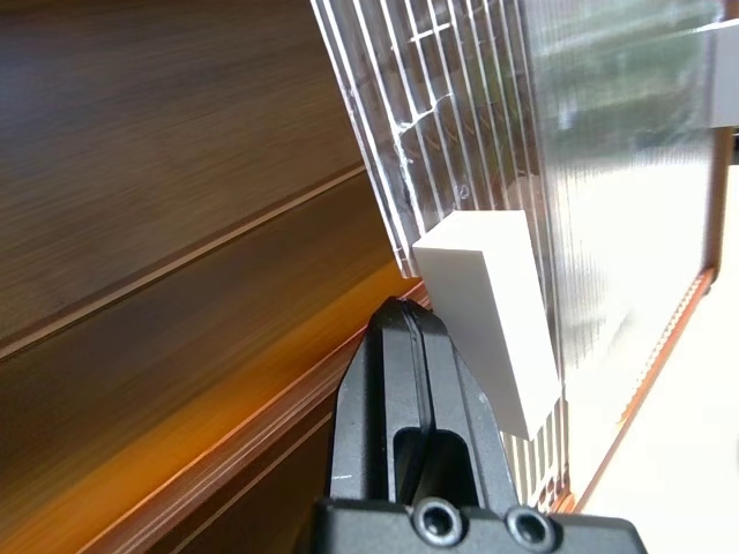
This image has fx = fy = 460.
Prompt: The point at 504,353 is further than the point at 458,392 by how much?
Response: 22 mm.

Prompt: The point at 452,85 is further than the point at 385,339 by how much?
[A] 23 mm
[B] 48 mm
[C] 220 mm
[D] 103 mm
Response: A

Prompt: The point at 485,224 is further than the point at 392,404 by how much?
[A] 14 mm
[B] 29 mm
Response: B

Prompt: Under 50 mm from the camera, the point at 476,427?
[A] No
[B] Yes
Response: A

